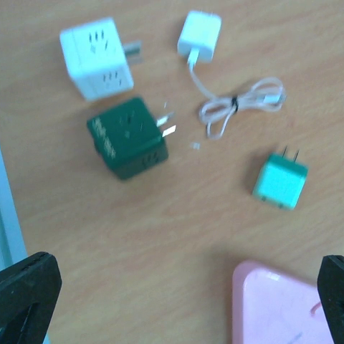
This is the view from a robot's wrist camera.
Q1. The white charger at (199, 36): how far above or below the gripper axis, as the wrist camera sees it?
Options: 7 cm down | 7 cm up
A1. 7 cm up

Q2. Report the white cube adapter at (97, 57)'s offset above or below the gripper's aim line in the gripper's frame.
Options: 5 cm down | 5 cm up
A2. 5 cm up

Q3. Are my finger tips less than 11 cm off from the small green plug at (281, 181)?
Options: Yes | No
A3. No

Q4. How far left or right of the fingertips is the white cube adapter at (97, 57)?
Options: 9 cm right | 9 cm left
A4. 9 cm left

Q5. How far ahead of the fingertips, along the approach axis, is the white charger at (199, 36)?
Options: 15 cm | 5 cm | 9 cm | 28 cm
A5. 28 cm

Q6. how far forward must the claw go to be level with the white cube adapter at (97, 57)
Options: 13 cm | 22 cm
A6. 22 cm

